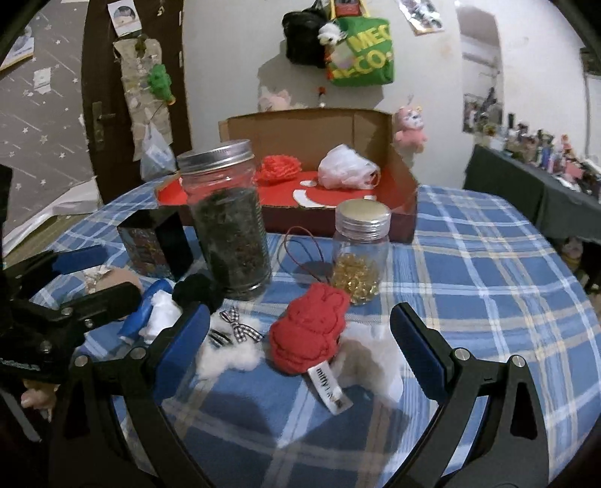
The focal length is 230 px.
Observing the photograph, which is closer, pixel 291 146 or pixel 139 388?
pixel 139 388

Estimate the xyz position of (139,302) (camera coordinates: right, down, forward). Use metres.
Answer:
(-0.097, 0.039, 0.114)

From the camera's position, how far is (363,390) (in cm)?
11.9

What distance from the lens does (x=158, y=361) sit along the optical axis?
0.060 meters

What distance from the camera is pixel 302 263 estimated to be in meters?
0.235

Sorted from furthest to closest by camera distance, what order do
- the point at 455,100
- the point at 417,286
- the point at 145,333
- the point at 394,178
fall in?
the point at 455,100, the point at 394,178, the point at 417,286, the point at 145,333

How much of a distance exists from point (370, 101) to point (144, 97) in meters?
1.265

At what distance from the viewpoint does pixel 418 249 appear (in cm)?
24.0

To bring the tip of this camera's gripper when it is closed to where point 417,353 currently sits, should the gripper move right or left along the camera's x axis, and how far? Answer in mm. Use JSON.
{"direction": "right", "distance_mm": 48}

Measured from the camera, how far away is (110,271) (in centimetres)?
17.9

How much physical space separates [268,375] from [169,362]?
86 millimetres

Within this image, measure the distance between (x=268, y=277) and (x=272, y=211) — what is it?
8.4cm

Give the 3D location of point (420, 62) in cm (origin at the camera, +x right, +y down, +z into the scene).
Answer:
(65.9, -95.4, 84.2)

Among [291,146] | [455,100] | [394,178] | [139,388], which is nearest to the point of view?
[139,388]

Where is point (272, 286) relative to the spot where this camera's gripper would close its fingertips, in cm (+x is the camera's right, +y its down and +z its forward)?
(-2.5, 0.7, 8.0)

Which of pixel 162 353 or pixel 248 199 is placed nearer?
pixel 162 353

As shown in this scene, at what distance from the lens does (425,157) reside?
113.1cm

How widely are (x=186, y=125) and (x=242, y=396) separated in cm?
170.9

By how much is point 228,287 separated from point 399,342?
0.142 m

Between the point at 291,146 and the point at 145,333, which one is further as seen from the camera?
the point at 291,146

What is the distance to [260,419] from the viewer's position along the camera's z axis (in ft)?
0.349

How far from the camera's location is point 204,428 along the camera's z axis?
0.098 meters

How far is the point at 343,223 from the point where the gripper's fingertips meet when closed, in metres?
0.062

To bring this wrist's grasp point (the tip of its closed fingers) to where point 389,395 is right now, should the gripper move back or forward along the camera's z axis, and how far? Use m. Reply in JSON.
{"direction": "back", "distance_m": 0.024}

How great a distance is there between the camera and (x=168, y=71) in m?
1.029

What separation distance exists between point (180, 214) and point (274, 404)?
27.7 cm

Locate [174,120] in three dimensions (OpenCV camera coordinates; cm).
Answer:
(-82.4, -79.1, 122.9)
